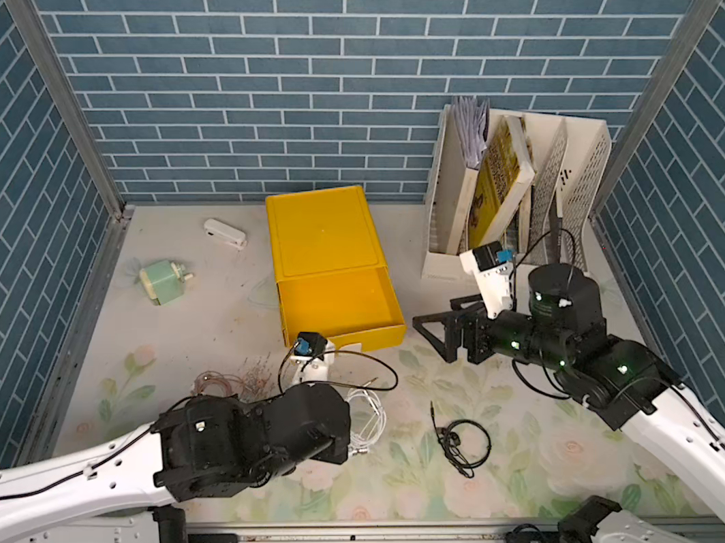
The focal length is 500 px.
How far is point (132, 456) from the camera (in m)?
0.442
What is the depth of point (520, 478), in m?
0.836
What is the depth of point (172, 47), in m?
0.956
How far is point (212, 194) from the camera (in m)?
1.253
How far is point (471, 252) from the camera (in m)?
0.639
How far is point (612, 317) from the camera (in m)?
1.052
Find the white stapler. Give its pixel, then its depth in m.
(214, 228), 1.151 m
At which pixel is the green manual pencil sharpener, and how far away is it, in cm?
(164, 280), 99.7 cm
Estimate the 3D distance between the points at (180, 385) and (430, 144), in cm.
73.1
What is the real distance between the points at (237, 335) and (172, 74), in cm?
53.9
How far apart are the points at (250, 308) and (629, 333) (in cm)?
78.4
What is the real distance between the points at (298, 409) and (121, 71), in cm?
82.0
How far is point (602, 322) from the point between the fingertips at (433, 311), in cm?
23.0
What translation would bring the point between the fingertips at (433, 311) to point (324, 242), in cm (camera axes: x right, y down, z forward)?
-16.0, -10.2, 15.4
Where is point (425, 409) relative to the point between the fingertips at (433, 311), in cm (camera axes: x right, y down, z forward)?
2.2, 20.3, 19.3
